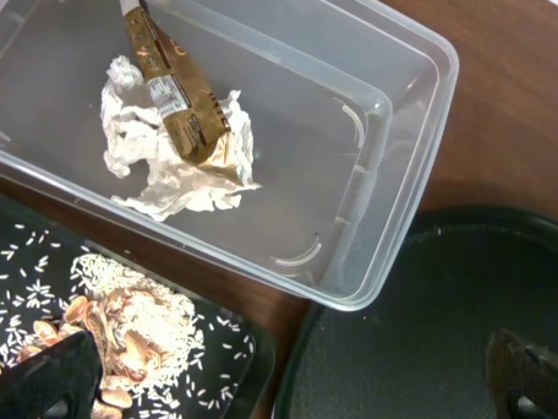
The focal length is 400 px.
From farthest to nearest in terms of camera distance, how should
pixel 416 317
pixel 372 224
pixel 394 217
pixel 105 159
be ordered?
pixel 416 317
pixel 105 159
pixel 372 224
pixel 394 217

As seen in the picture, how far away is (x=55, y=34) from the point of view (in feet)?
1.06

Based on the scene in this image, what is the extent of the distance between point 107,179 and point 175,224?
6.2 cm

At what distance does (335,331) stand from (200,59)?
24.9 centimetres

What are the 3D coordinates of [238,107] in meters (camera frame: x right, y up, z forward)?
(-0.031, 0.079, 0.311)

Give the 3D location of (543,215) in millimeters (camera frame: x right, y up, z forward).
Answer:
(234, -5, 338)

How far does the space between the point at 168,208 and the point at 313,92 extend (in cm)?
16.8

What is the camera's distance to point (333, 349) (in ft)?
1.01

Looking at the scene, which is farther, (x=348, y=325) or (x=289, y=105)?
(x=289, y=105)

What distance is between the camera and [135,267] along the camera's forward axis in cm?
29.5

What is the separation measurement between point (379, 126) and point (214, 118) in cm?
14.8

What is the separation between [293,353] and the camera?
0.983 feet

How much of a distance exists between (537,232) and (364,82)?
0.20 m

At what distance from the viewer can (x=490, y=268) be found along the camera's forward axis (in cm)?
33.7

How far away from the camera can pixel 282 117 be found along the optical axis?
33.6 cm

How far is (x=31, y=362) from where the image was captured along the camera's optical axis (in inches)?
3.05

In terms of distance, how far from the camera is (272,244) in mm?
313

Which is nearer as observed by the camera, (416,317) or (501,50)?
(416,317)

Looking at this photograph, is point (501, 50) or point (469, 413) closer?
point (469, 413)

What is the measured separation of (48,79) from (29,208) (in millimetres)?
103

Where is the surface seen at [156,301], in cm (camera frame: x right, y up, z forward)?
(-8.8, -6.6, 28.8)

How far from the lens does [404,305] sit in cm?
32.1

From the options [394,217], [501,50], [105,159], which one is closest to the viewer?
[394,217]
